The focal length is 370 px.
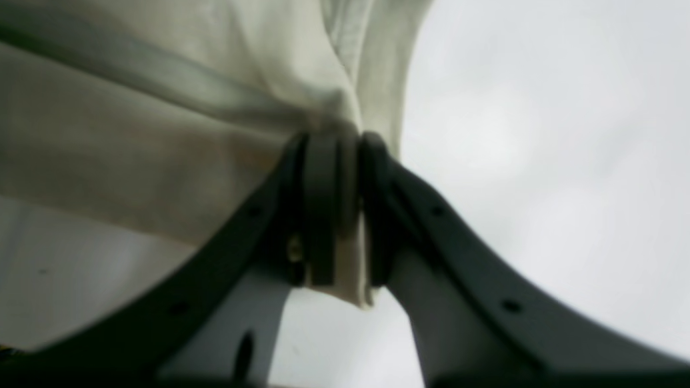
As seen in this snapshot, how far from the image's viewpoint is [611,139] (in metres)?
0.164

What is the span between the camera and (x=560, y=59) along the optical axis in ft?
0.487

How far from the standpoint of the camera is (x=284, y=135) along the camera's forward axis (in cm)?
11.8

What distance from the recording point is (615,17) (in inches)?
5.75

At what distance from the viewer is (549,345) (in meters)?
0.052

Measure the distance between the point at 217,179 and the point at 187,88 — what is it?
30mm

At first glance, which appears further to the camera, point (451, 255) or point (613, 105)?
point (613, 105)

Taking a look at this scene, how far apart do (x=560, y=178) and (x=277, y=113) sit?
0.131 meters

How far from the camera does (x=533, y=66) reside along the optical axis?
148 millimetres

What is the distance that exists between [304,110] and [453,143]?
70 millimetres

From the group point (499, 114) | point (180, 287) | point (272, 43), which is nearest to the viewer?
point (180, 287)

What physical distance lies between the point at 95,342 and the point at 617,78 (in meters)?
0.197

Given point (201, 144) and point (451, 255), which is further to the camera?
point (201, 144)

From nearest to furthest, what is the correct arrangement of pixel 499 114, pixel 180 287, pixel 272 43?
pixel 180 287, pixel 272 43, pixel 499 114

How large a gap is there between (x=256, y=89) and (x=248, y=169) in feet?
0.085

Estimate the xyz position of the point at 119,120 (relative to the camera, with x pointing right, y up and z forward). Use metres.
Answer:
(-0.072, 0.023, 0.115)

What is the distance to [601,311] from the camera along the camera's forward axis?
194 mm

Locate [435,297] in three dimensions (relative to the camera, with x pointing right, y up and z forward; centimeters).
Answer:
(1.8, -2.0, 7.2)

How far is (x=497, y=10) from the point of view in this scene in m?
0.139

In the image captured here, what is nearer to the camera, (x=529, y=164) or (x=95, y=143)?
(x=95, y=143)

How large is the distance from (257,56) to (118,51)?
0.042m

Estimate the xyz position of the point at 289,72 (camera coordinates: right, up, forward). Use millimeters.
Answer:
(-17, 37, 111)

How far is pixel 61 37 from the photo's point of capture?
0.348 feet
